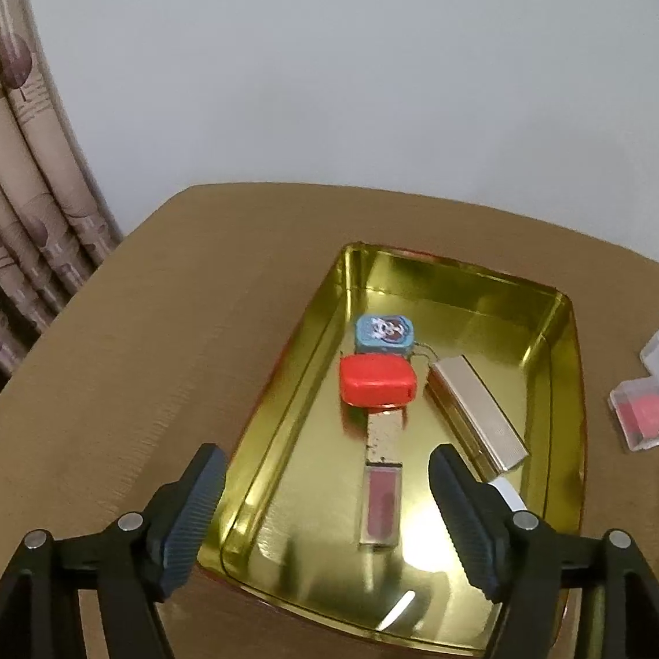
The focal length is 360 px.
Q: Sharing only one half of the picture, left or right, which half would mostly show the gold bar?
A: right
Q: Splitting the photo down the middle, which half would be safe to throw away if the gold bar is needed, left or right?
A: left
Q: Which side of the image, right or left, is nearer to the gold tin located at 568,380?
A: right
